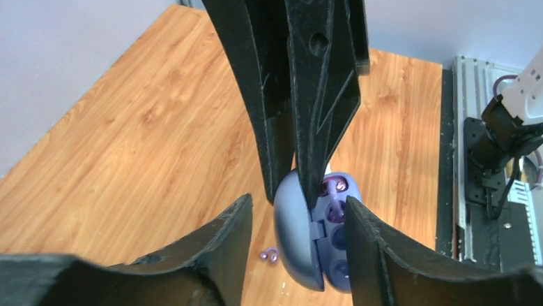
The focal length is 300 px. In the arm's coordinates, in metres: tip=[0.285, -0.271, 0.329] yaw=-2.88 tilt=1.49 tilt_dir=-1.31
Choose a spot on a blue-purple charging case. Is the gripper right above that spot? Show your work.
Blue-purple charging case: pixel (311, 237)
Going straight down, the gripper lands at: (298, 201)
Gap right in the picture ≈ 0.007 m
Gap up in the picture ≈ -0.016 m
Picture right, in the arm's axes = (cos(yaw), sin(yaw)) = (cos(-2.88), sin(-2.88)) = (-0.966, -0.259)
Picture up, in the arm's axes = (-sin(yaw), cos(yaw)) = (0.259, -0.966)
Move = gap right × picture right + gap up × picture up = 0.007 × (-0.966, -0.259) + (-0.016) × (0.259, -0.966) = (-0.011, 0.014) m
Target = tip + move = (0.285, -0.271) + (-0.011, 0.014) = (0.274, -0.257) m
Distance to move = √((-0.011)² + 0.014²) = 0.018 m
Lined up (within 0.02 m)? 0.018 < 0.02, so yes
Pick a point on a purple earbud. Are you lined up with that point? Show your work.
Purple earbud: pixel (270, 254)
Going straight down, the gripper lands at: (298, 201)
Gap right in the picture ≈ -0.042 m
Gap up in the picture ≈ 0.075 m (measured parallel to the ground, though from here the point appears below the landing spot)
Picture right, in the arm's axes = (cos(yaw), sin(yaw)) = (cos(-2.88), sin(-2.88)) = (-0.966, -0.259)
Picture up, in the arm's axes = (-sin(yaw), cos(yaw)) = (0.259, -0.966)
Move = gap right × picture right + gap up × picture up = -0.042 × (-0.966, -0.259) + 0.075 × (0.259, -0.966) = (0.060, -0.062) m
Target = tip + move = (0.285, -0.271) + (0.060, -0.062) = (0.345, -0.333) m
Distance to move = √(0.060² + (-0.062)²) = 0.086 m
Lined up (within 0.02 m)? 0.086 ≥ 0.02, so no
